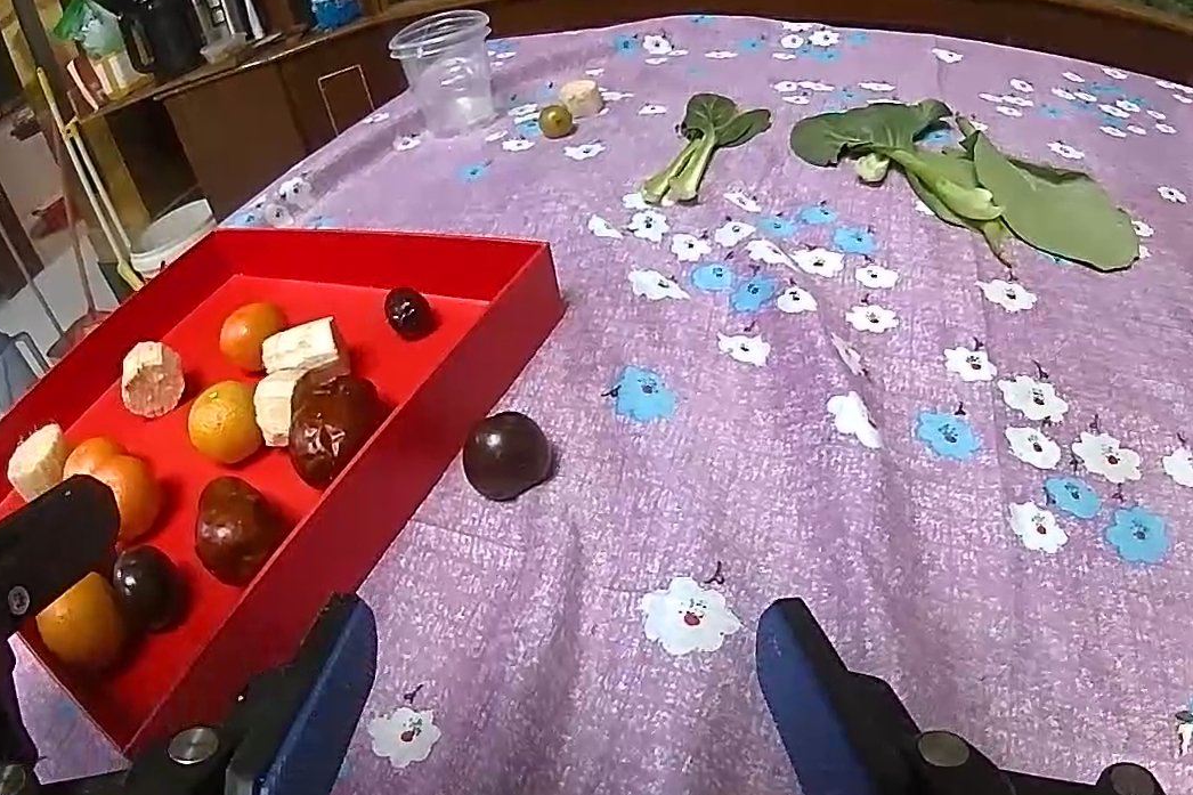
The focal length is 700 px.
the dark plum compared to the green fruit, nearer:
dark plum
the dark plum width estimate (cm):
2.8
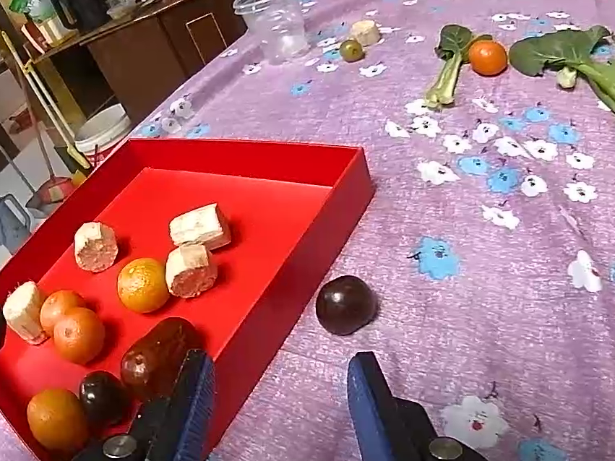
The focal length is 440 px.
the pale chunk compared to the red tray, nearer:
red tray
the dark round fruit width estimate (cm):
2.9
